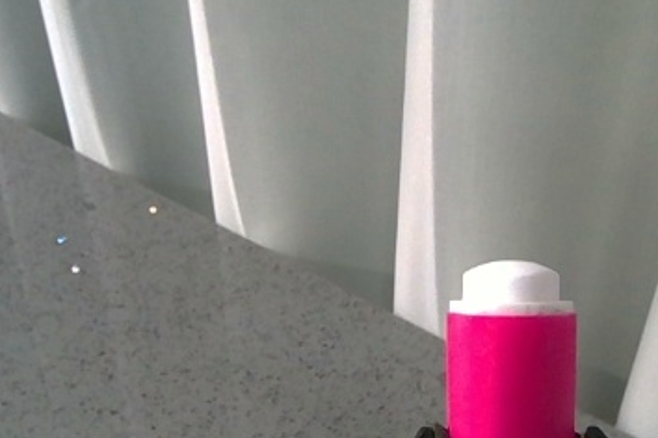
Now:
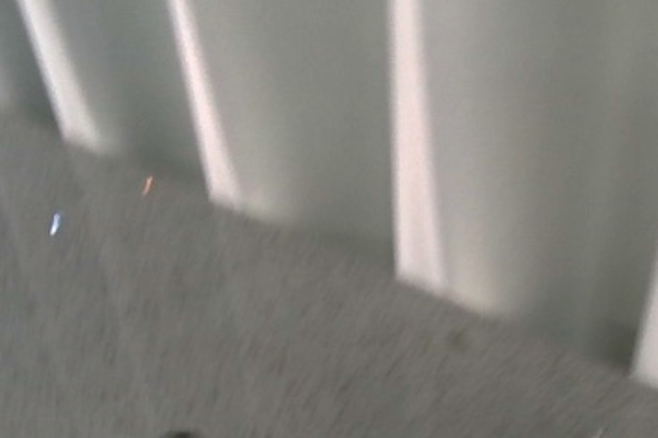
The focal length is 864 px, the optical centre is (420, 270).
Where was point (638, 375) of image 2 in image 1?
[623, 426]
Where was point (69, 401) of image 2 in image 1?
[66, 415]
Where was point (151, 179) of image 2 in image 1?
[159, 198]
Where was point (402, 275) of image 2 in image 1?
[399, 312]
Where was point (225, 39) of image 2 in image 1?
[244, 72]
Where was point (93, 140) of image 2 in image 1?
[104, 160]
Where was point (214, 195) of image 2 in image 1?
[220, 221]
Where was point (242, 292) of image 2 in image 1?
[241, 317]
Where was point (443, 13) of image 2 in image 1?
[460, 69]
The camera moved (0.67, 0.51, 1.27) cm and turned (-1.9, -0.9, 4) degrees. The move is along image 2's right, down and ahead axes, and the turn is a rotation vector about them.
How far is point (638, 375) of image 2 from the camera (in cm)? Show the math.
Same point in image 1: (623, 426)
Lens distortion: small
With the camera's turn undone = (623, 426) rotated by (1.9, 0.9, -4) degrees = (646, 382)
Shift in x = 646 - 638 = 8 px, too small to triangulate
Depth by eye: about 40.8 cm
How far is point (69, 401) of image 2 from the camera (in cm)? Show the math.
Same point in image 1: (66, 415)
Lens distortion: small
With the camera's turn undone = (66, 415) rotated by (1.9, 0.9, -4) degrees = (93, 408)
Shift in x = 93 - 69 = 24 px
Pixels from centre = 93 - 420 = -327 px
Depth = (focal length * move right - pixels from centre * move ahead) / shift = (864 * 0.67 - (-327) * 1.27) / 24 = (578.88 - (-415.29)) / 24 = 994.17 / 24 = 41.4 cm
